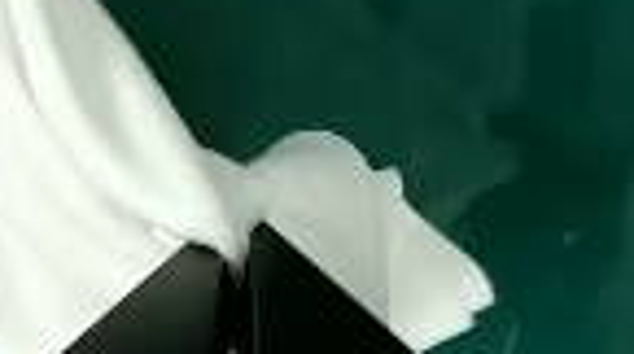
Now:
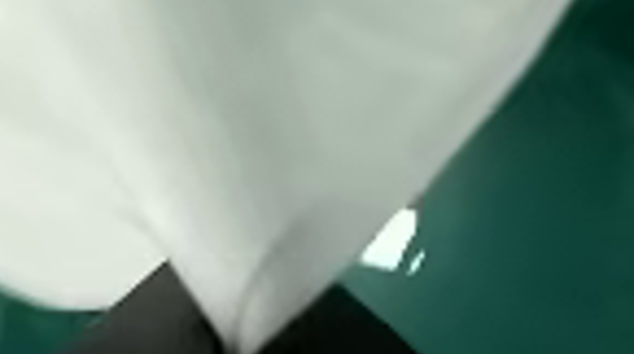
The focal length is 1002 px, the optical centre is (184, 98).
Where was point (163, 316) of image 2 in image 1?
on the gripper
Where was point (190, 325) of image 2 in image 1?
on the gripper
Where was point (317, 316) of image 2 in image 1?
on the gripper
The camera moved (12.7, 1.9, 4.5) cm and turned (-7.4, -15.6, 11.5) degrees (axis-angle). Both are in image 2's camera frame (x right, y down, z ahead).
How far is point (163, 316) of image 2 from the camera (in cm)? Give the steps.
Same point in image 1: it moves with the camera, so can't triangulate
Depth by eye ≈ 12.6 cm
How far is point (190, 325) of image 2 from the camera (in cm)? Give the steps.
Same point in image 1: it moves with the camera, so can't triangulate
Depth by eye ≈ 12.3 cm
